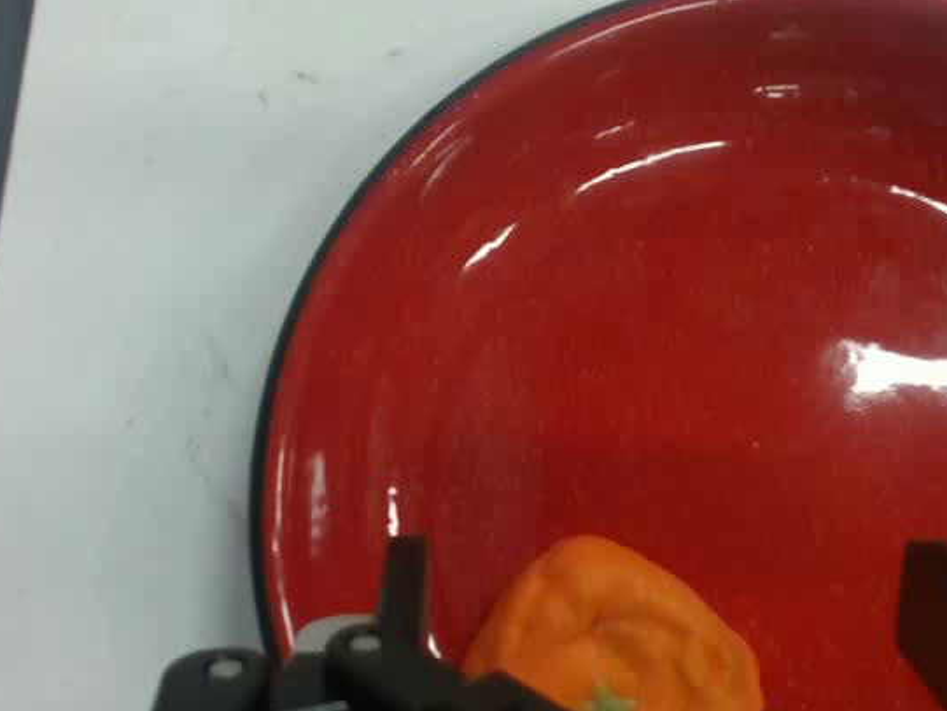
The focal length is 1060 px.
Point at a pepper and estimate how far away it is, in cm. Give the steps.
Location: (618, 650)
Opposite edges: (504, 591), (764, 704)
Span in the image = √((764 − 504)² + (704 − 591)²) = 283 px
Actual span ≈ 5.7 cm
Distance from the camera = focal length × actual span / span in the image = 1060 × 5.7 / 283 = 21.3 cm
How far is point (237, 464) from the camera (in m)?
0.272
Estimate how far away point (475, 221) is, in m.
0.272
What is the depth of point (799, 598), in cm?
25.0
